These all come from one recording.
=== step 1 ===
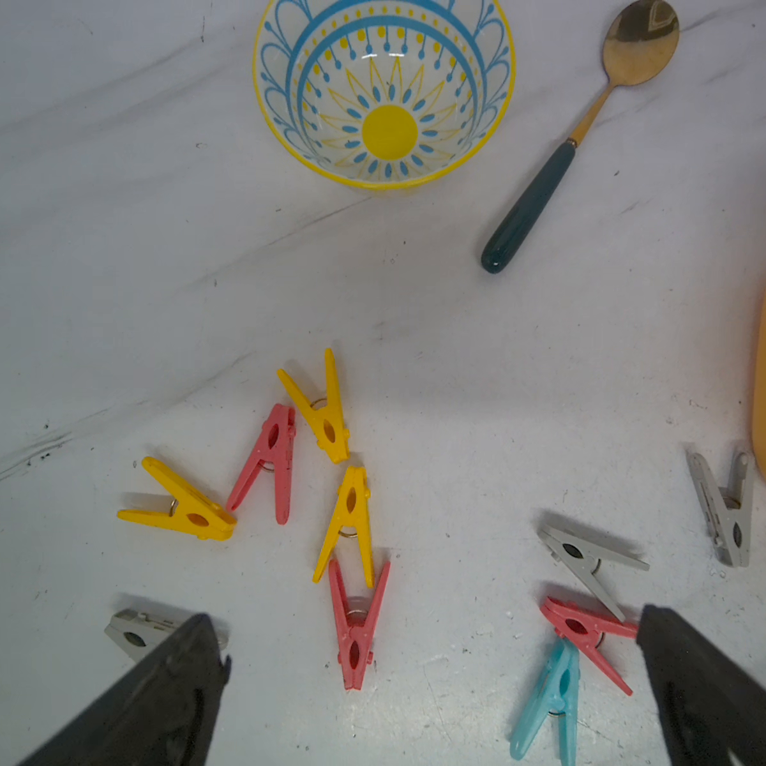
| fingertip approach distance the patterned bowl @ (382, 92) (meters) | 0.223 |
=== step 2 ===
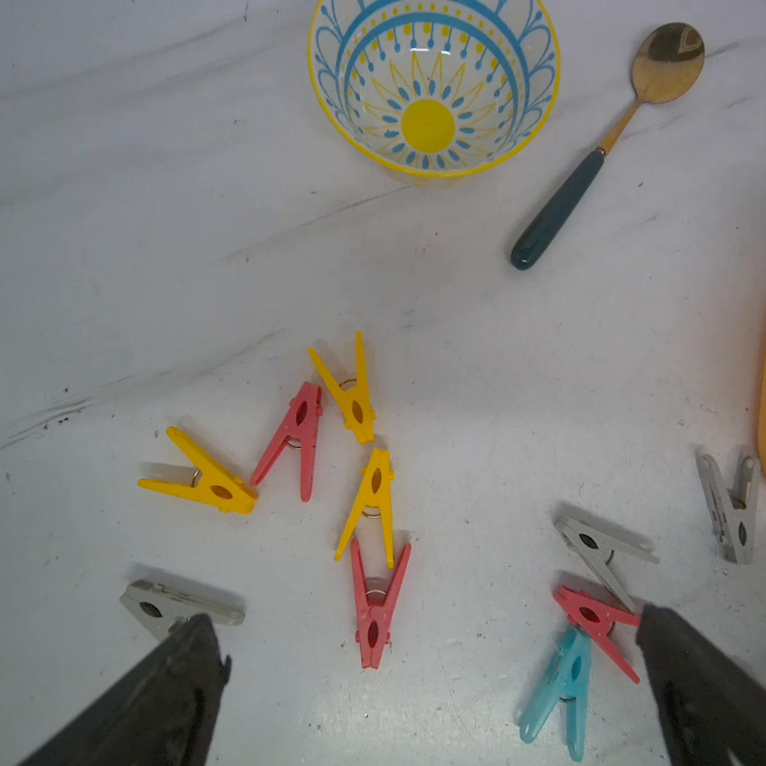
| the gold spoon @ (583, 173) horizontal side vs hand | right |
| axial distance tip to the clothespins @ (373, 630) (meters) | 0.076 |
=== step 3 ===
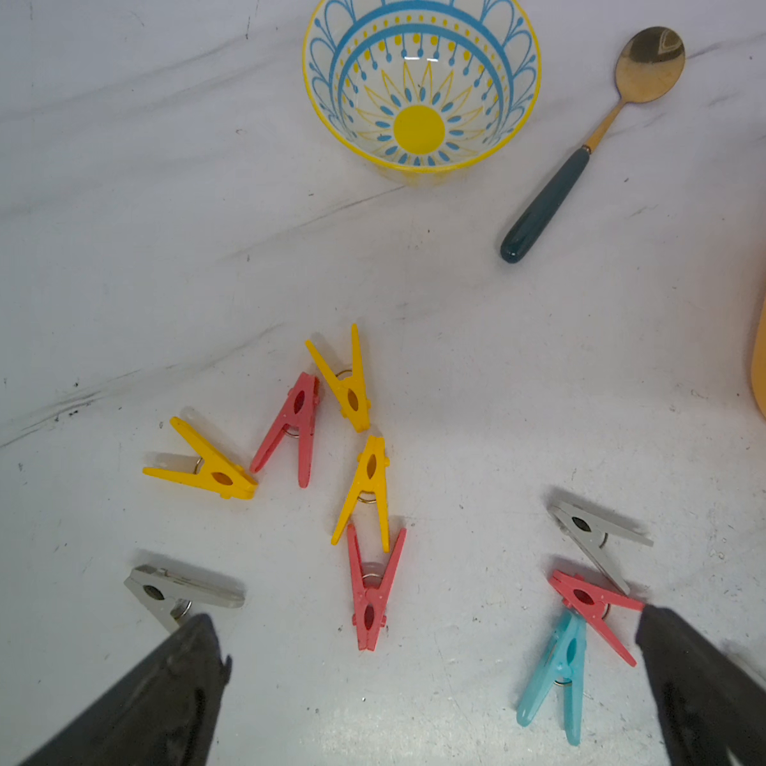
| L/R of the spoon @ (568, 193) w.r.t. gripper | right |
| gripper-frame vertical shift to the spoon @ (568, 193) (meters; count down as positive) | -0.066 |
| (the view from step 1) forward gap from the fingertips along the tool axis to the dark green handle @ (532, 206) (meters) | 0.188 |
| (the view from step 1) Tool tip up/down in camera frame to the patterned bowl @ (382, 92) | up |
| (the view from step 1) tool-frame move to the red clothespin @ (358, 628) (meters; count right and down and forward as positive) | -0.027, 0.103, 0.072 |
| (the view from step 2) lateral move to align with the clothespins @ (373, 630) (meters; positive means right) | -0.021 |
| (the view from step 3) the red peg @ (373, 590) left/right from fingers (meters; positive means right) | -0.021 |
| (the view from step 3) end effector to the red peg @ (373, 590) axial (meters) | 0.083 |
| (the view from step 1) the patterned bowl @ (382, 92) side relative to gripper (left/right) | left |
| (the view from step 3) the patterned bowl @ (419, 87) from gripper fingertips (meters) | 0.275 |
